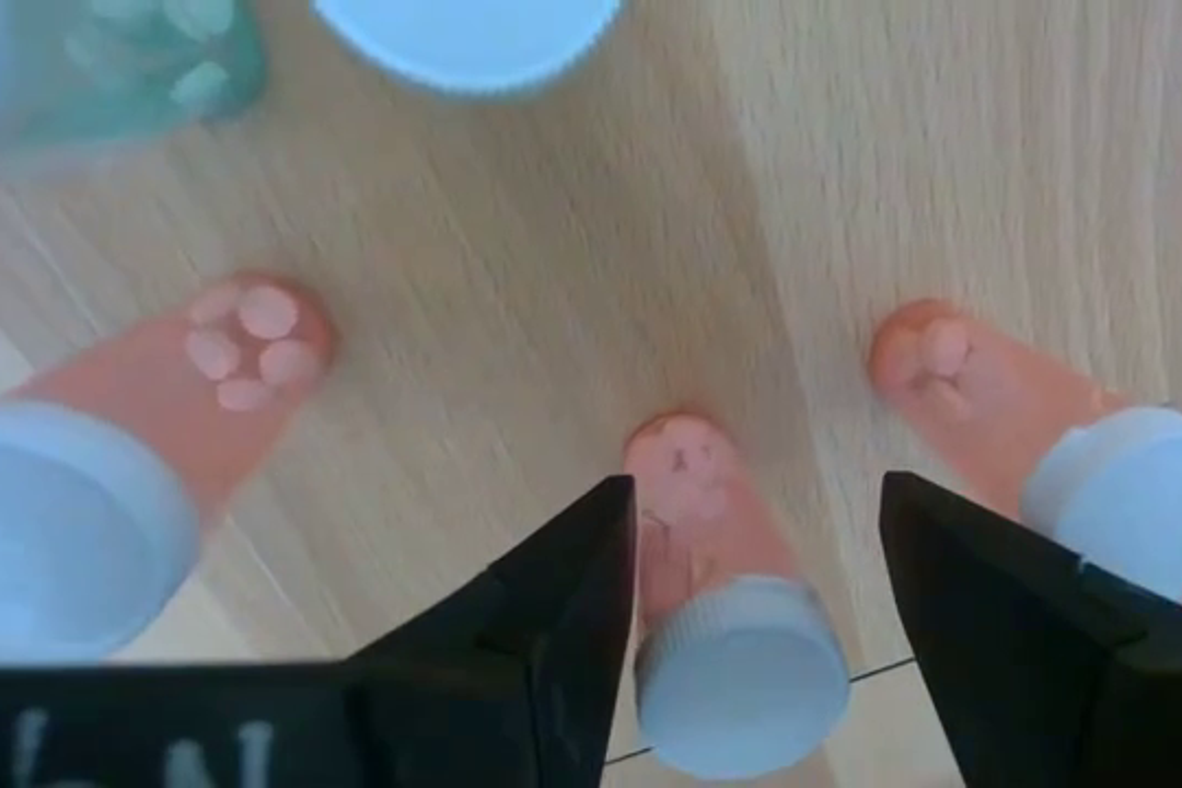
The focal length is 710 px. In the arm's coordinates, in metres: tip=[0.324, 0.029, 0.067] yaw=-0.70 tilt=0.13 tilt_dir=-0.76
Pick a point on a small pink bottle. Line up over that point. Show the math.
Small pink bottle: at (740, 659)
Going straight down, the gripper lands at: (758, 513)
Gap right in the image ≈ -0.009 m
Gap up in the image ≈ -0.001 m
Image right, in the arm's axes = (cos(yaw), sin(yaw)) = (cos(-0.70), sin(-0.70)) = (0.765, -0.644)
Image up, in the arm's axes = (-sin(yaw), cos(yaw)) = (0.644, 0.765)
Move = gap right × image right + gap up × image up = -0.009 × (0.765, -0.644) + (-0.001) × (0.644, 0.765) = (-0.008, 0.005) m
Target = tip + move = (0.324, 0.029) + (-0.008, 0.005) = (0.316, 0.034) m
Length of the move = √((-0.008)² + 0.005²) = 0.009 m
Lined up to begin with (within 0.02 m)? 0.009 < 0.02, so yes
